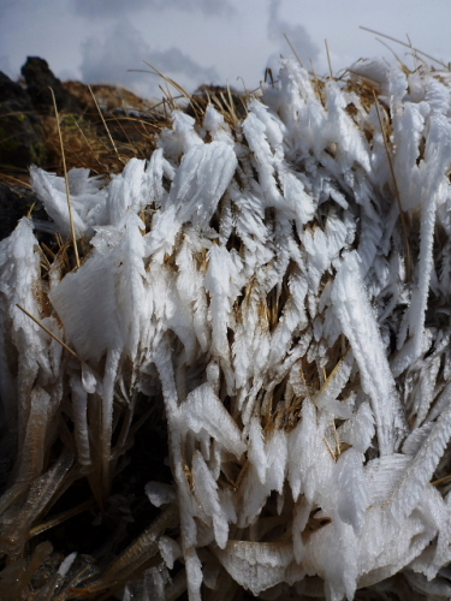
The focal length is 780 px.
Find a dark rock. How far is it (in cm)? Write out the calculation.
Position in the image: (43, 84)
Opposite edges: (25, 63), (70, 112)
Span in pixels = sqrt((70 - 25)^2 + (112 - 63)^2) = 67 px
Physical span: about 28.0 cm
Depth = focal length * physical span / span in pixels = 780 * 28.0 / 67 = 326.0 cm
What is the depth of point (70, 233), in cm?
182.7
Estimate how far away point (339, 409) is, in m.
1.677
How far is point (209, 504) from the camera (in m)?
1.644
